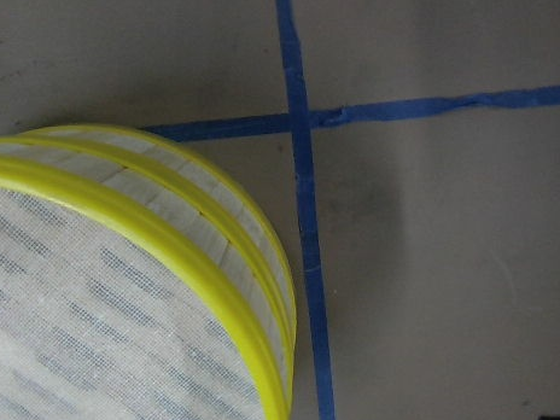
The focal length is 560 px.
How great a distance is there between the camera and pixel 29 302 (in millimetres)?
235

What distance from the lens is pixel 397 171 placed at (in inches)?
11.78

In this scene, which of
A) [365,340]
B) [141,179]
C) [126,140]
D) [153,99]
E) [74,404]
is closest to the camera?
[141,179]

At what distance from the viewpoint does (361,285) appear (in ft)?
1.04

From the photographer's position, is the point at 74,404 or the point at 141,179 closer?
the point at 141,179

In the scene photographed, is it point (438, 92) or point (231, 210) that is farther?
point (438, 92)

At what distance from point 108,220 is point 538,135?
0.732 ft

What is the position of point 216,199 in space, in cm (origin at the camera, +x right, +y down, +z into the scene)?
(-2.9, -0.5, 25.7)

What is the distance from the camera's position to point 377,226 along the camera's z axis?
30.8cm

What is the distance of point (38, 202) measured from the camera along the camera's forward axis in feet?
0.73

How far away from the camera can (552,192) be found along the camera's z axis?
298 mm

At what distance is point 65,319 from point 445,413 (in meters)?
0.23

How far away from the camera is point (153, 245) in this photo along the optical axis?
0.19 metres

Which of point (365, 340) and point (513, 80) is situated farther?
point (365, 340)

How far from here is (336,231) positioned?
310mm

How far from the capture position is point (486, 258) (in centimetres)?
30.9

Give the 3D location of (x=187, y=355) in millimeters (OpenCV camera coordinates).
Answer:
(-39, 61, 238)

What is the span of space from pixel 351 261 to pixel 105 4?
0.599 ft

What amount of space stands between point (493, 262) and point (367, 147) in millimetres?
98

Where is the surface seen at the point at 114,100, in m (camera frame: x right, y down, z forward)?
(-0.085, -0.056, 0.297)

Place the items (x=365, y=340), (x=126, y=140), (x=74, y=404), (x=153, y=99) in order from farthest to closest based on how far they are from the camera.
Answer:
(x=365, y=340) > (x=153, y=99) > (x=126, y=140) > (x=74, y=404)

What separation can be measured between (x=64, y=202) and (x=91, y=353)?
0.276ft

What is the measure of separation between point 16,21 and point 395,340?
263 millimetres
